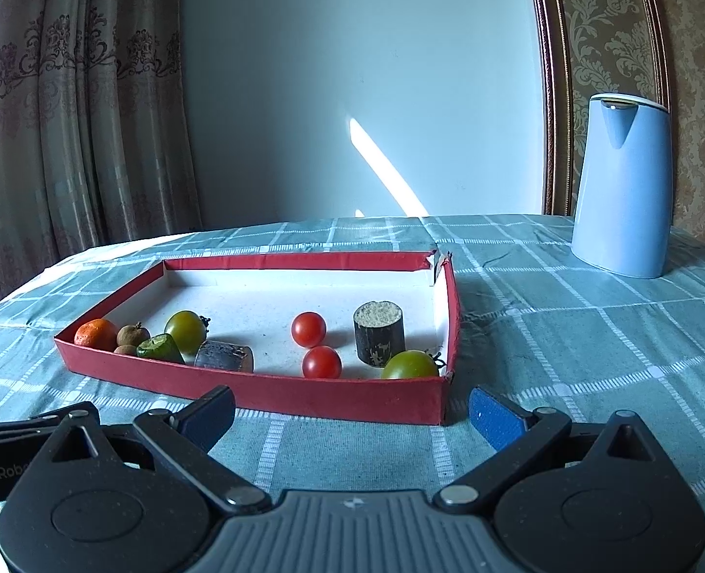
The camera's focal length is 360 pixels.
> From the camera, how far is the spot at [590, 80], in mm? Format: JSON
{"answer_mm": 700}
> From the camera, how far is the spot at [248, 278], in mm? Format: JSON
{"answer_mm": 378}
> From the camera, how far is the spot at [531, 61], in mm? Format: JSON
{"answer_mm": 793}
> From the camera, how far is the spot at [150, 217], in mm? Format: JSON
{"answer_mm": 1129}
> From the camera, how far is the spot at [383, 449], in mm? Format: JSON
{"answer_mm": 176}
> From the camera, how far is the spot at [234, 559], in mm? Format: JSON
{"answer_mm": 39}
